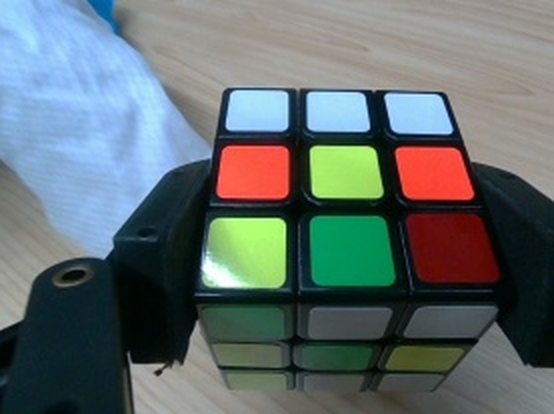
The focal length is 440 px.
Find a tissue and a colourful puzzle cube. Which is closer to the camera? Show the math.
Tissue: at (49, 83), depth ≈ 18.2 cm
Colourful puzzle cube: at (345, 293), depth ≈ 6.6 cm
Comparison: 6.6 < 18.2
Closer to the camera: colourful puzzle cube
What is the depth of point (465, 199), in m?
0.077
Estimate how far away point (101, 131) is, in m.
0.185
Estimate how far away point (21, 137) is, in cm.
18.5
